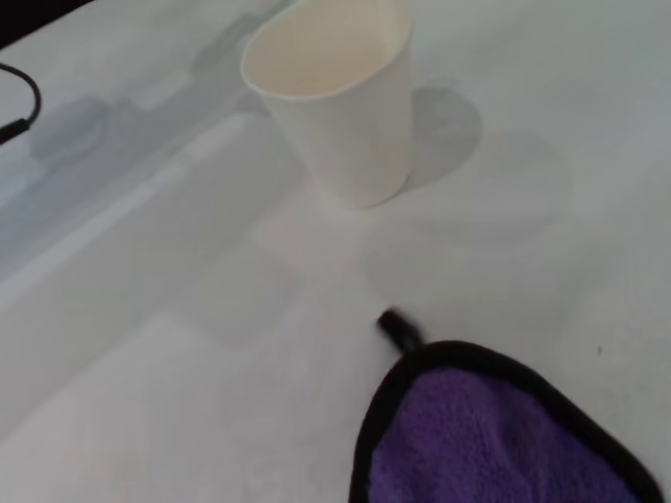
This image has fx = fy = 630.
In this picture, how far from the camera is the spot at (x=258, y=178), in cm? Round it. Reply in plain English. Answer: 35 centimeters, roughly.
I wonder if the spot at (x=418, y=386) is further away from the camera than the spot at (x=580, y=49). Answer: no
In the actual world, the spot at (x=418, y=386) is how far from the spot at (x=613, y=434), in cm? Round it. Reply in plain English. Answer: approx 7 centimeters
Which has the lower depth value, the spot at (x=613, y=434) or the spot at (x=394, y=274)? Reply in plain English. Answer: I'd say the spot at (x=613, y=434).
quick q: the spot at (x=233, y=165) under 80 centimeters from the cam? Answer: yes
